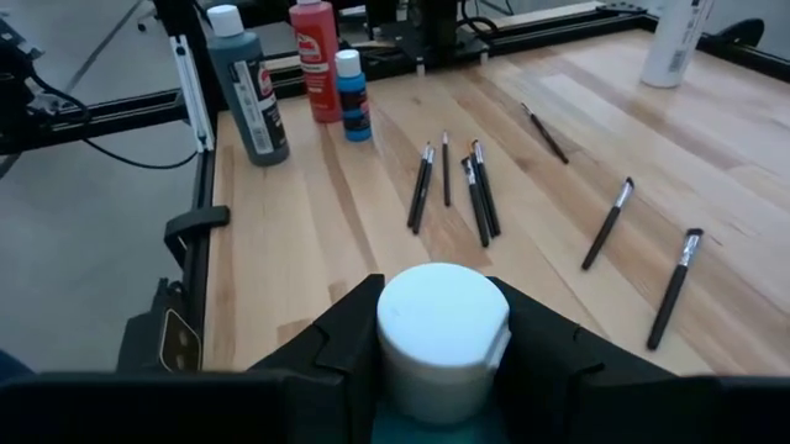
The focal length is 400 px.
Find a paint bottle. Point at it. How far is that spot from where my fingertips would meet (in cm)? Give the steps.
Where the fingertips would meet: at (435, 292), depth ~ 10.9 cm
Paint bottle: at (235, 43), depth ~ 37.5 cm
Forward = object depth - fingertip depth = 37.5 - 10.9 = 26.6 cm
Right of the fingertips ~ -16.2 cm
Down from the fingertips ~ -18.8 cm
Distance = sqrt(forward**2 + right**2 + down**2) = sqrt(26.6**2 + (-16.2)**2 + (-18.8)**2) = 36.4 cm
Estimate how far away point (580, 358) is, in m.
0.06
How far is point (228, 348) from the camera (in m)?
0.29
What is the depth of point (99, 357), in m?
1.25
